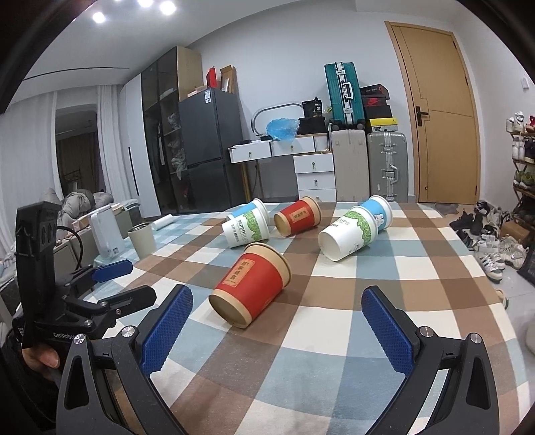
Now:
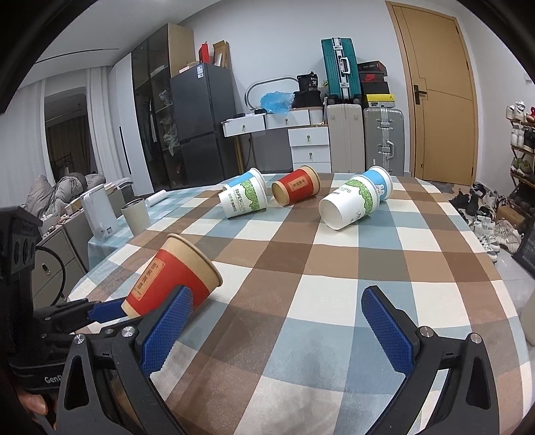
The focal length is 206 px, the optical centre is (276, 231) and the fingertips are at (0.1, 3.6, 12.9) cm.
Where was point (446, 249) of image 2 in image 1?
[444, 276]
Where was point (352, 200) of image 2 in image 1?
[350, 232]
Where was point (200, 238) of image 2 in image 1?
[203, 266]
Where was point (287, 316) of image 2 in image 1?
[282, 345]
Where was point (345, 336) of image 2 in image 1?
[336, 365]
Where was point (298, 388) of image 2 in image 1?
[288, 412]
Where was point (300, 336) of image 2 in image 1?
[293, 364]
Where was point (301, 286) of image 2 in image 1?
[297, 317]
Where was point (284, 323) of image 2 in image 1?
[278, 351]
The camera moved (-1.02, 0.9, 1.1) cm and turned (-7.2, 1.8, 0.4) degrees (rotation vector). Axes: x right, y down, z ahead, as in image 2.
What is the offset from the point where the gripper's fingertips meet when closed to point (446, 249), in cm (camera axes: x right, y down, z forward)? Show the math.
Match in image 1: (444, 276)
Lens distortion: too large to triangulate
Depth by eye ≈ 22.5 cm
Right of the camera ≈ 25.0 cm
Down from the camera ≈ 2.6 cm
From the fingertips = (right, down, depth) - fingertips = (25.0, 2.6, 22.5) - (0.1, 3.6, 12.9) = (24.9, -1.0, 9.6) cm
Is that point where the fingertips would close? no
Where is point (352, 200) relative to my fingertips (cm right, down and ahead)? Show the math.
Match in image 1: (350, 232)
Lens distortion: small
Without the rotation = (350, 232) rotated by (7.2, -1.8, -0.4) degrees = (343, 206)
Disparity in x = 343 - 352 = -9 px, too small to triangulate
Depth by eye ≈ 29.2 cm
Right of the camera ≈ 11.3 cm
Down from the camera ≈ -4.6 cm
From the fingertips = (right, down, depth) - fingertips = (11.3, -4.6, 29.2) - (0.1, 3.6, 12.9) = (11.2, -8.2, 16.3) cm
Is that point where the fingertips would close? no
